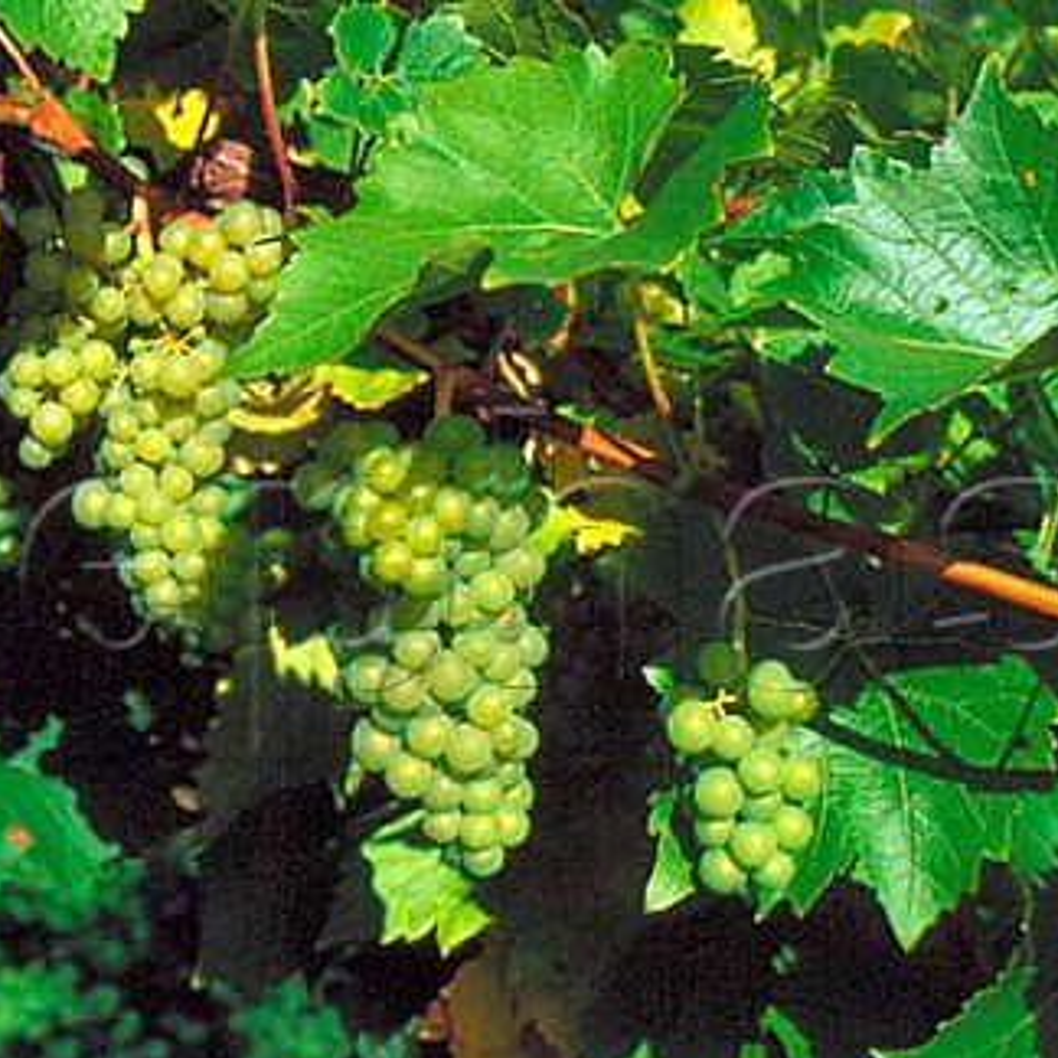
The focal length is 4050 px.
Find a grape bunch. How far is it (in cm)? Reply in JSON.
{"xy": [145, 390], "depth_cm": 118.3}
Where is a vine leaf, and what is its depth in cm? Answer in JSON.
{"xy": [501, 197], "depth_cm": 111.3}
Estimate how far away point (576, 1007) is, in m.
1.349
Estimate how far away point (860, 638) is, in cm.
122.1
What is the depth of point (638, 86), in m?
1.110
